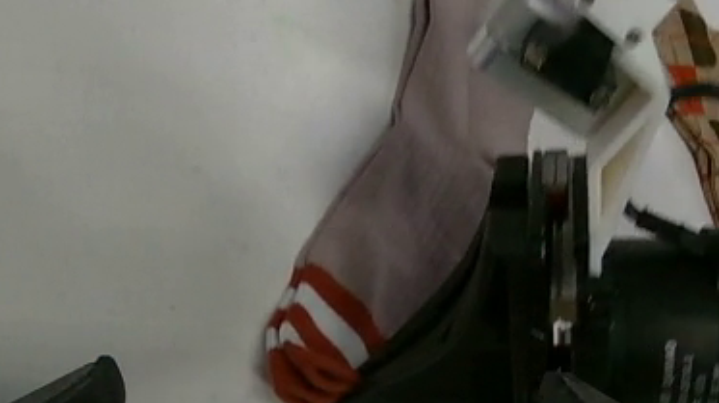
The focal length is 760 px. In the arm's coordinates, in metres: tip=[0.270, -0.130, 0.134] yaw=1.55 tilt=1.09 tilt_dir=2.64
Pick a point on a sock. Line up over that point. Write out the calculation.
Sock: pixel (401, 226)
Spot straight below the gripper: (88, 353)
Error right in the picture ≈ 0.133 m
Error up in the picture ≈ 0.051 m
Picture right, in the arm's axes = (cos(yaw), sin(yaw)) = (cos(1.55), sin(1.55)) = (0.021, 1.000)
Picture up, in the arm's axes = (-sin(yaw), cos(yaw)) = (-1.000, 0.021)
Move = error right × picture right + error up × picture up = 0.133 × (0.021, 1.000) + 0.051 × (-1.000, 0.021) = (-0.048, 0.134) m
Goal = tip + move = (0.270, -0.130) + (-0.048, 0.134) = (0.222, 0.004) m
Length of the move = √((-0.048)² + 0.134²) = 0.142 m
Lined up already (within 0.02 m)? 0.142 ≥ 0.02, so no
